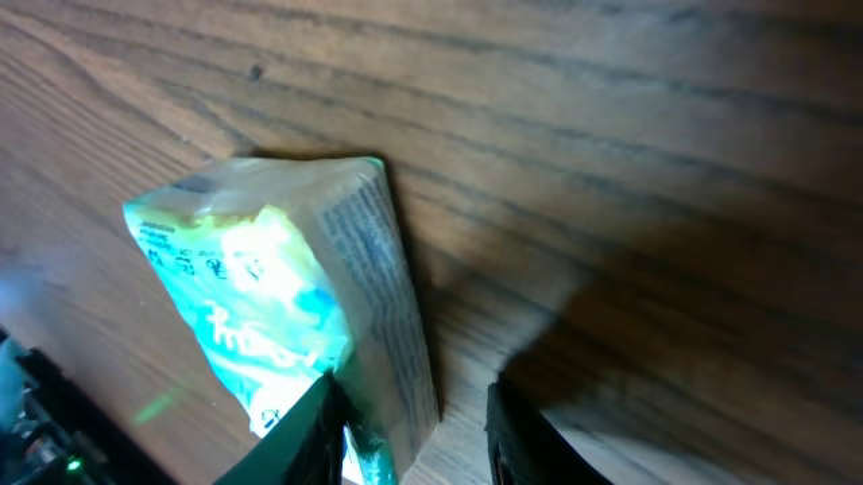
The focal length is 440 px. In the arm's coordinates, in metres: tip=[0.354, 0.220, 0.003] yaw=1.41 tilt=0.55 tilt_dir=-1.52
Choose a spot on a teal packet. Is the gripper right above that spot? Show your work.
Teal packet: pixel (264, 236)
Spot straight below the gripper: (426, 401)
Gap right in the picture: about -0.019 m
Gap up in the picture: about 0.044 m
Picture right, in the arm's axes = (cos(yaw), sin(yaw)) = (cos(1.41), sin(1.41)) = (0.160, 0.987)
Picture up, in the arm's axes = (-sin(yaw), cos(yaw)) = (-0.987, 0.160)
Move = gap right * picture right + gap up * picture up = -0.019 * (0.160, 0.987) + 0.044 * (-0.987, 0.160) = (-0.046, -0.012) m
Goal = tip + move = (0.354, 0.220) + (-0.046, -0.012) = (0.308, 0.208) m
Length of the move = sqrt((-0.046)^2 + (-0.012)^2) = 0.048 m
Lined up (within 0.02 m)? 0.048 >= 0.02, so no
